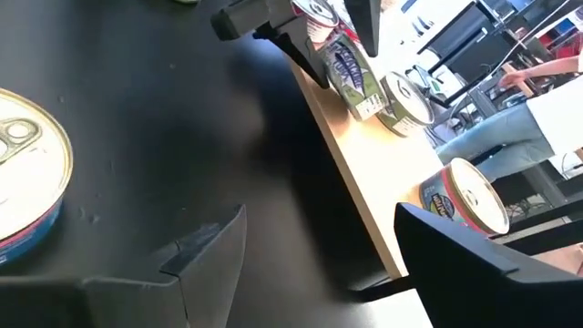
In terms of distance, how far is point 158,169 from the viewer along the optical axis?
0.21m

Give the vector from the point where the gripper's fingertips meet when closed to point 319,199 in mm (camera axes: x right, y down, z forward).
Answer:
(12, 15, 186)

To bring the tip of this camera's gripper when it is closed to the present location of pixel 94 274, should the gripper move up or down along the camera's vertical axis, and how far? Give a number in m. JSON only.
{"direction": "down", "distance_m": 0.041}

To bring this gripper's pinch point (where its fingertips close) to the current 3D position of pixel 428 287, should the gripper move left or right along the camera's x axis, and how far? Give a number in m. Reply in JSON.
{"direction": "right", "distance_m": 0.027}

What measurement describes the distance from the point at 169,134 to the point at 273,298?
150 mm

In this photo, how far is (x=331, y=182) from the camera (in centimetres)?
31.9

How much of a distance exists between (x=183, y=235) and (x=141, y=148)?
0.07 metres

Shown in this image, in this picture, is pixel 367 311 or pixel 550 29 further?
pixel 550 29

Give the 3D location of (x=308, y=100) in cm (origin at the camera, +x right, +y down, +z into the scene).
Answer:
(1.3, -7.0, 31.9)

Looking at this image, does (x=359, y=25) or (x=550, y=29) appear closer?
(x=359, y=25)

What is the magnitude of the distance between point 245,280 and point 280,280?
2.9cm

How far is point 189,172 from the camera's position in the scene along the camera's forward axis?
0.747 ft

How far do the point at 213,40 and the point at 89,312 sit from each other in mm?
349

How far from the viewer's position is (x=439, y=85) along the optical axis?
3413 millimetres

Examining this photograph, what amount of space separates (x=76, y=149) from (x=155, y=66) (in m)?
0.11

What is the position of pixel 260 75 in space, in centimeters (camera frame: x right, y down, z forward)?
(-4.3, -10.8, 35.4)

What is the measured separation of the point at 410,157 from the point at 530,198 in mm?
2656

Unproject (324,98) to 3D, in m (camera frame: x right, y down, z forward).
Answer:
(0.031, -0.073, 0.322)

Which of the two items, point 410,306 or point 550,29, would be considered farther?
point 550,29

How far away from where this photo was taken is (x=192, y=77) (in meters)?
0.28

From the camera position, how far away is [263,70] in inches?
14.24

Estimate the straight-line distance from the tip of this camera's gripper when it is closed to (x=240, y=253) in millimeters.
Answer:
33

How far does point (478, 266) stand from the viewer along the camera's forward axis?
0.06 m

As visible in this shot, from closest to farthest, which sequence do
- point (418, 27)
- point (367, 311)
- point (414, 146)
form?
point (367, 311) → point (414, 146) → point (418, 27)

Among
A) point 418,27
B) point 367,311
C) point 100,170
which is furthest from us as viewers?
point 418,27

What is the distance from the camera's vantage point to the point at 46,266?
0.15m

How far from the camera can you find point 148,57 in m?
0.27
